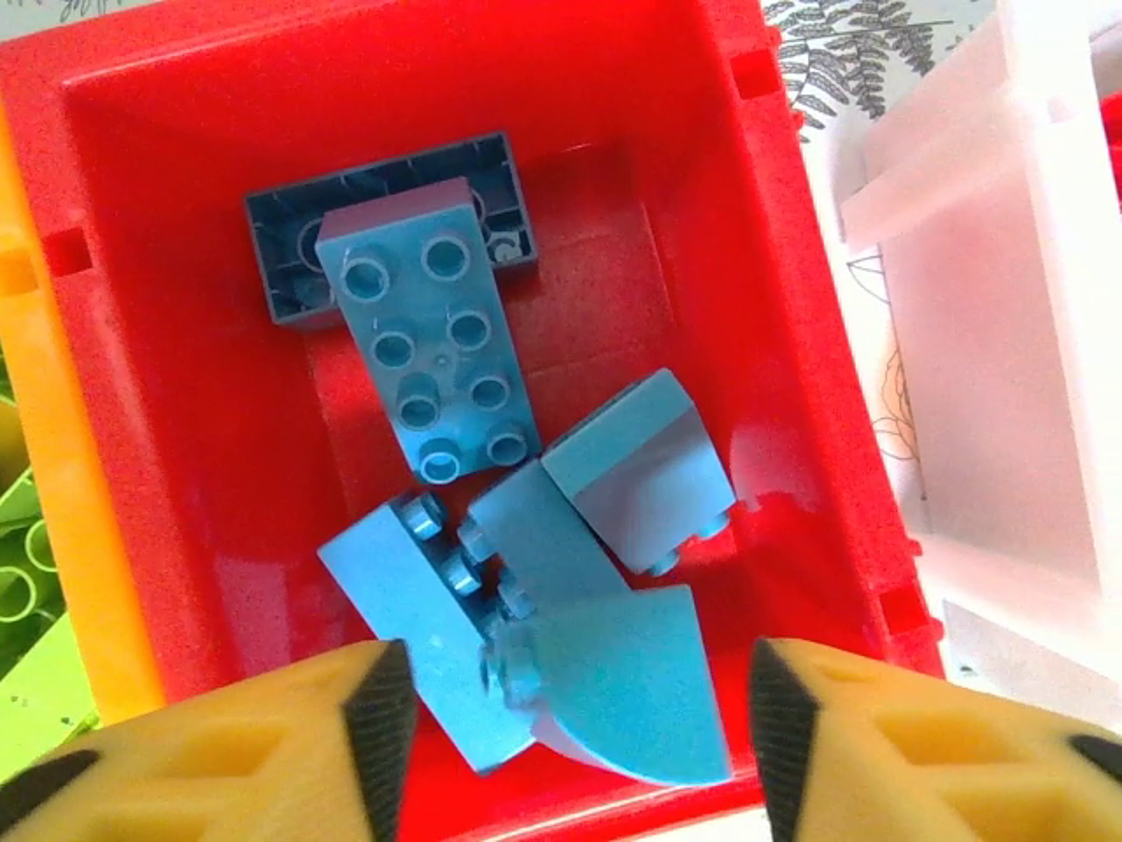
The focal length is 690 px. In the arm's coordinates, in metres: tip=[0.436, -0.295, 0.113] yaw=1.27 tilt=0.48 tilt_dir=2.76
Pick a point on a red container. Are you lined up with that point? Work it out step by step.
Red container: at (176, 349)
Spot straight below the gripper: (567, 585)
Offset right in the image ≈ -0.069 m
Offset up in the image ≈ 0.049 m
Image right, in the arm's axes = (cos(yaw), sin(yaw)) = (cos(1.27), sin(1.27)) = (0.296, 0.955)
Image up, in the arm's axes = (-sin(yaw), cos(yaw)) = (-0.955, 0.296)
Move = offset right * image right + offset up * image up = -0.069 * (0.296, 0.955) + 0.049 * (-0.955, 0.296) = (-0.067, -0.051) m
New position = tip + move = (0.436, -0.295) + (-0.067, -0.051) = (0.369, -0.346) m
Distance to move = sqrt((-0.067)^2 + (-0.051)^2) = 0.084 m
Lined up (within 0.02 m)? 0.084 >= 0.02, so no
